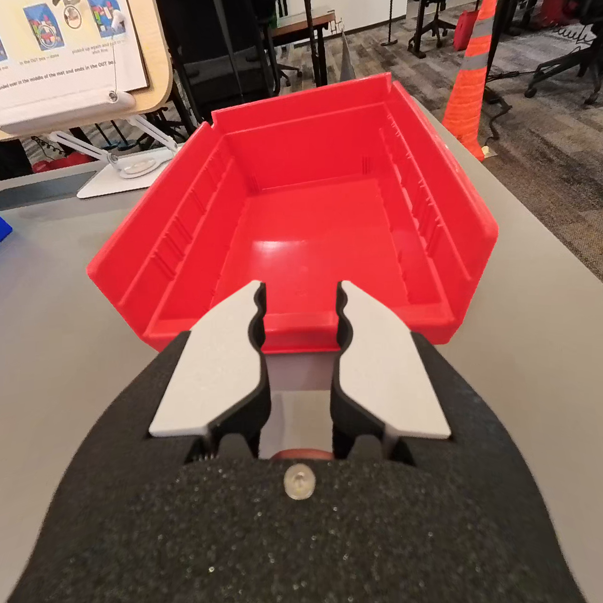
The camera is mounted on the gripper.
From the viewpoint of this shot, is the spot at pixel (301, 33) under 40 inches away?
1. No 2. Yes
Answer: 1. No
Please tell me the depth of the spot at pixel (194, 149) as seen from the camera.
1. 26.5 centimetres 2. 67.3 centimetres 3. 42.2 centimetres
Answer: 1. 26.5 centimetres
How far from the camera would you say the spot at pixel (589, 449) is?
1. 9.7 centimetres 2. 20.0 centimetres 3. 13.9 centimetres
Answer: 3. 13.9 centimetres
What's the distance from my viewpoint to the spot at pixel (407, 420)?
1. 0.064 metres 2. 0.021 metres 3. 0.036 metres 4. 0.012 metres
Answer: 1. 0.064 metres
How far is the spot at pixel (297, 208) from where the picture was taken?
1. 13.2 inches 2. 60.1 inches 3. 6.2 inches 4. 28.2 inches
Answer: 1. 13.2 inches
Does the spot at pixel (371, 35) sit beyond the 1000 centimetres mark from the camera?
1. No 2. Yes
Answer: 1. No
